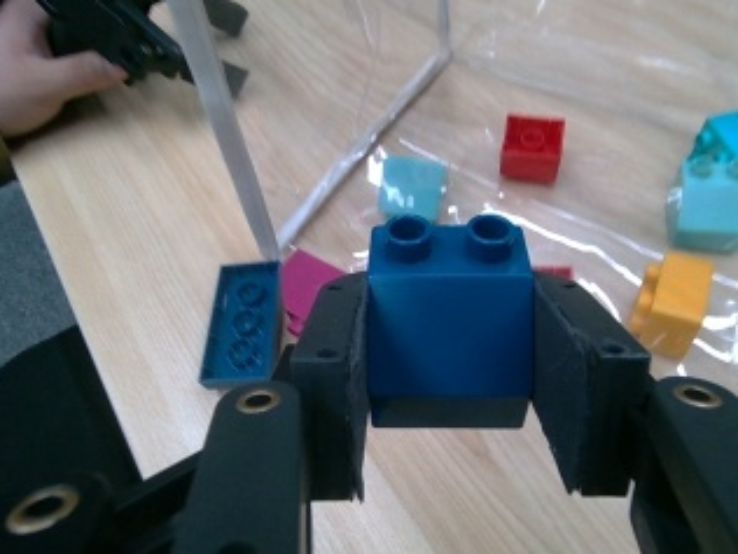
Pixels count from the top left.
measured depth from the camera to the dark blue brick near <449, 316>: 98 mm.
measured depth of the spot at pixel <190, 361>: 252 mm.
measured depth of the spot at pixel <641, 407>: 71 mm.
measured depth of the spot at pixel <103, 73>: 332 mm.
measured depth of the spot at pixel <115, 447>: 300 mm.
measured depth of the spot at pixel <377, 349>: 100 mm.
